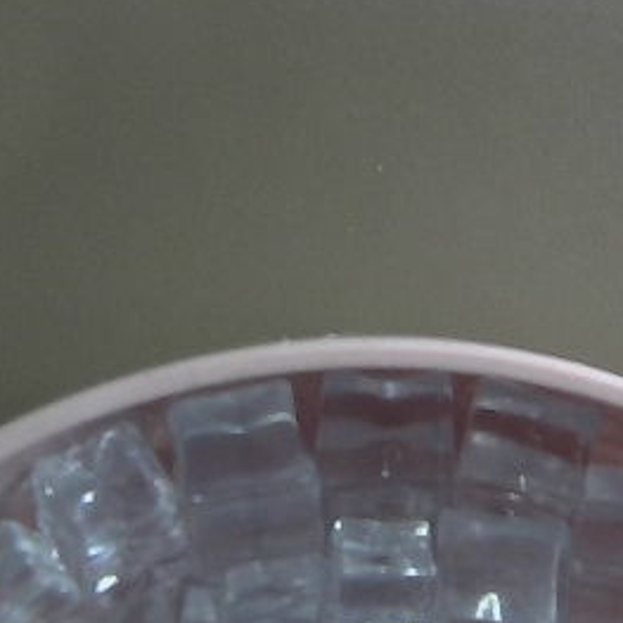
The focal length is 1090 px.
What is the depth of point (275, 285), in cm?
23.3
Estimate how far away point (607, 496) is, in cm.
19.2
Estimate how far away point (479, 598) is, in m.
0.188
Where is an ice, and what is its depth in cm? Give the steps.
Location: (107, 503)
Endpoints: (49, 538), (166, 480)
Span in the image = √((166 - 49)² + (538 - 480)²) = 131 px
Real span ≈ 2.1 cm
Distance = focal length × real span / span in the image = 1090 × 2.1 / 131 = 17.5 cm
